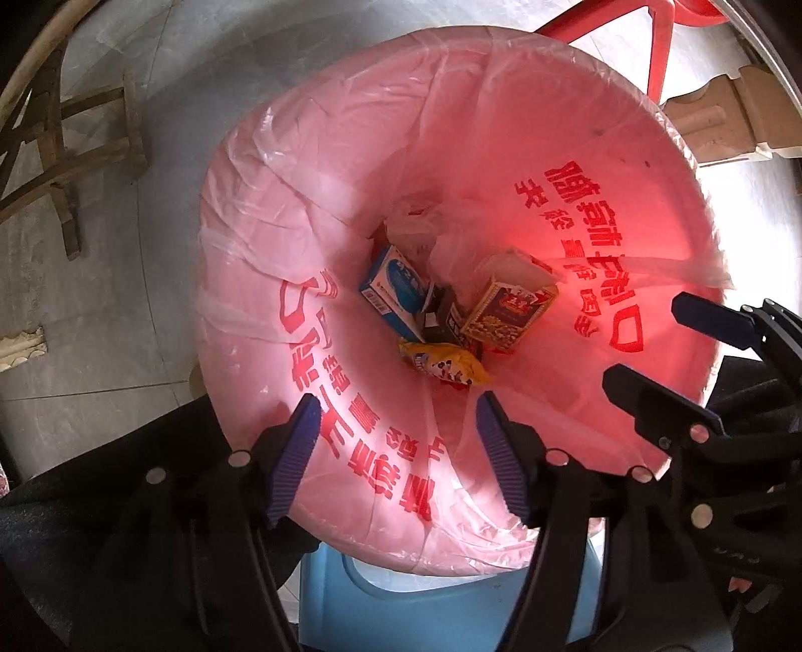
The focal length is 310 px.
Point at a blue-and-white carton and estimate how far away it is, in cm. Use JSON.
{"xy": [394, 291], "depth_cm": 29.5}
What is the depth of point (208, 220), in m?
0.097
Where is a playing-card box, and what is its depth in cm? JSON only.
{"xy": [512, 309], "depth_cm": 27.0}
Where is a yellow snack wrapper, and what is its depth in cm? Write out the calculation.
Location: (444, 365)
Edges: (438, 379), (450, 343)
Apparent span = √((450 − 438)² + (379 − 343)²) = 38 px
Real span ≈ 3.5 cm
Distance = focal length × real span ÷ apparent span = 310 × 3.5 ÷ 38 = 28.6 cm
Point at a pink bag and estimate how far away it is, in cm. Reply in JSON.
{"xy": [502, 116], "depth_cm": 12.9}
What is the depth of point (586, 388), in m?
0.198
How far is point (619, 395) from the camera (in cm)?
10.0
